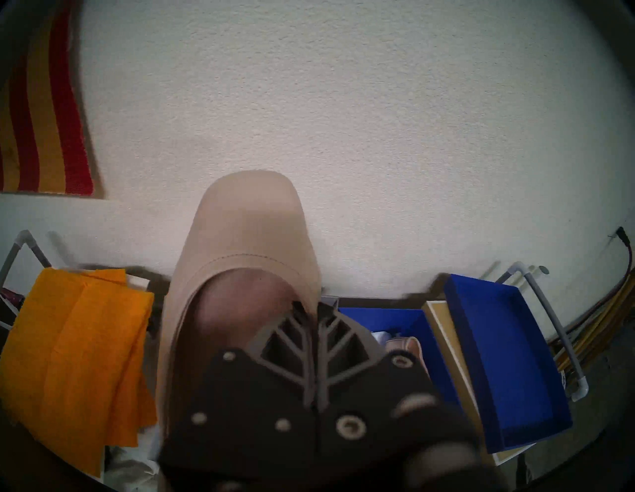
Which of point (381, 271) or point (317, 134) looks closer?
point (317, 134)

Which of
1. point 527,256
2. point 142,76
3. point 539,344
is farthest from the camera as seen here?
point 527,256

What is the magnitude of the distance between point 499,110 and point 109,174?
0.49 metres

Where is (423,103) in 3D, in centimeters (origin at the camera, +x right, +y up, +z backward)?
(11.8, 15.3, -24.4)

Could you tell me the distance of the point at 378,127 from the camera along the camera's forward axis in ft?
0.86

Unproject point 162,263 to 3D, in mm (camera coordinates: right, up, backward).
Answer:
(-262, -32, -393)

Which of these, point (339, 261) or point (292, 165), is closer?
point (292, 165)

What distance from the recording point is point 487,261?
0.47m

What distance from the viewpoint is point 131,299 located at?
294 mm

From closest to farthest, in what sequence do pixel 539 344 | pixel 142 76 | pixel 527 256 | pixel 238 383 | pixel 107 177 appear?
pixel 238 383, pixel 142 76, pixel 107 177, pixel 539 344, pixel 527 256

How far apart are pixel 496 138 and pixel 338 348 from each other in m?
0.34

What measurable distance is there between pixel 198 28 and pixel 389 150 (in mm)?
234

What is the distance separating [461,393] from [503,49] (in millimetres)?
451

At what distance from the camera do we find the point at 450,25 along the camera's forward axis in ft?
0.61

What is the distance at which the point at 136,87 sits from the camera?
0.664 feet

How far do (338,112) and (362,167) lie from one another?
0.08m

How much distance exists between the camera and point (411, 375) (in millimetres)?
70

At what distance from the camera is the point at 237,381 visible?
67mm

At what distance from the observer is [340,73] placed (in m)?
0.22

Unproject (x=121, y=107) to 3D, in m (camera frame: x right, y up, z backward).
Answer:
(-0.206, 0.145, -0.213)

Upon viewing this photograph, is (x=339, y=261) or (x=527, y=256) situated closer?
(x=339, y=261)

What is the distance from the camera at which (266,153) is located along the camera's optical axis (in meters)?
0.27

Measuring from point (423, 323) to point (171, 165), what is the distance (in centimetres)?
46.7
